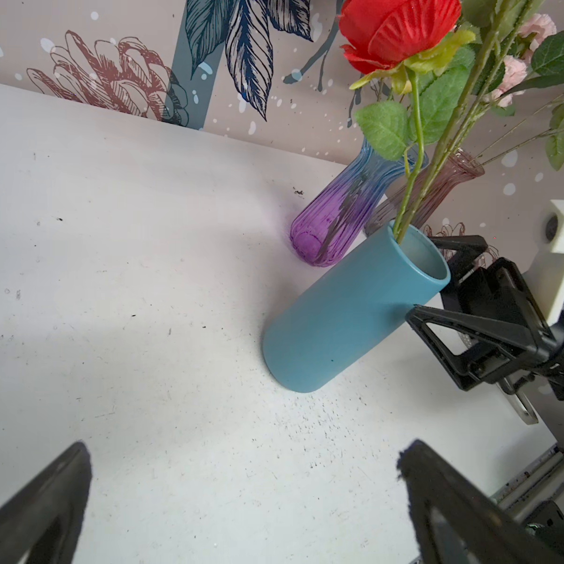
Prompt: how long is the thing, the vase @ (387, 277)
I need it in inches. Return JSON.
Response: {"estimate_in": 8.7}

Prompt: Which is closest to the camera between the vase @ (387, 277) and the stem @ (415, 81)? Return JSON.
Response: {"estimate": "stem"}

